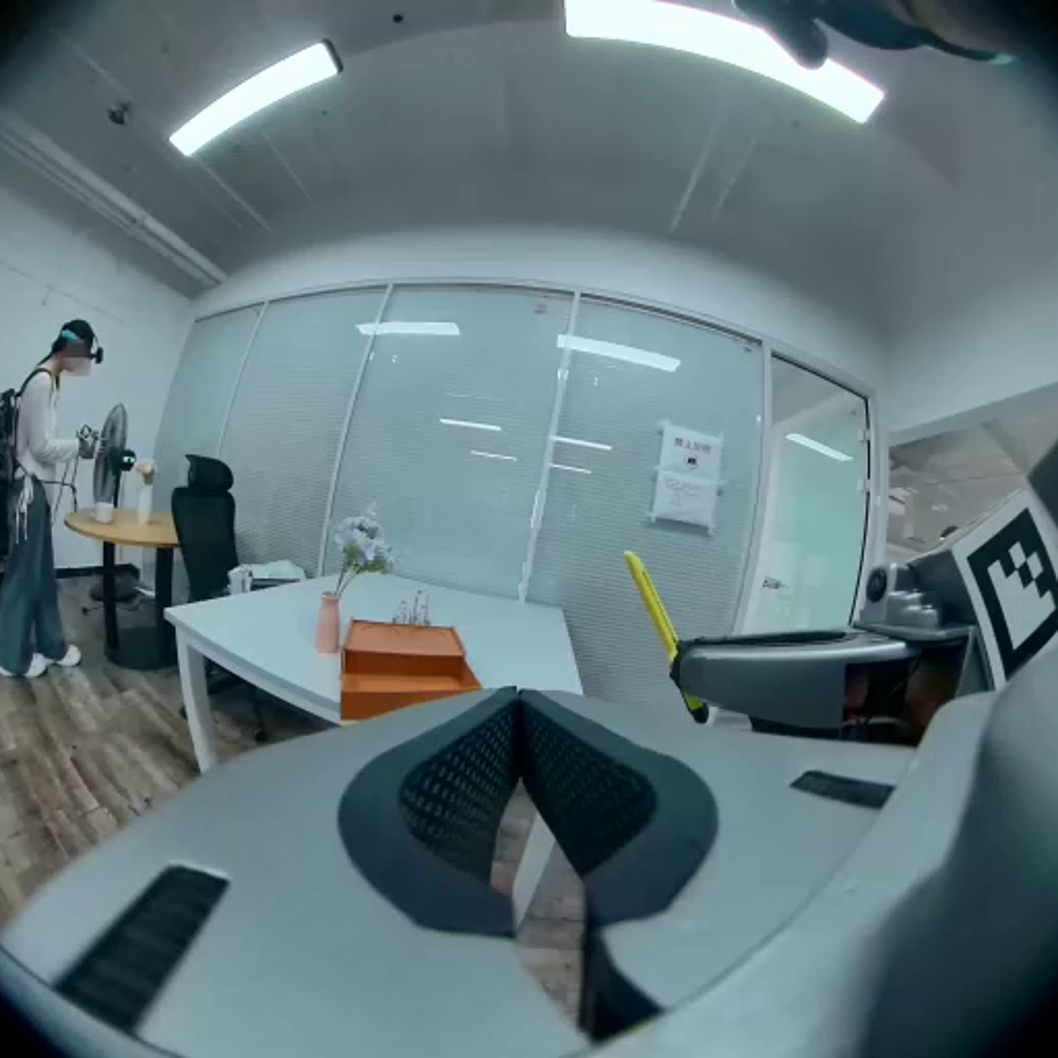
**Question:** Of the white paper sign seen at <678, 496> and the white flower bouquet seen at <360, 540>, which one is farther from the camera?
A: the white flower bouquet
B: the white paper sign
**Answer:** B: the white paper sign

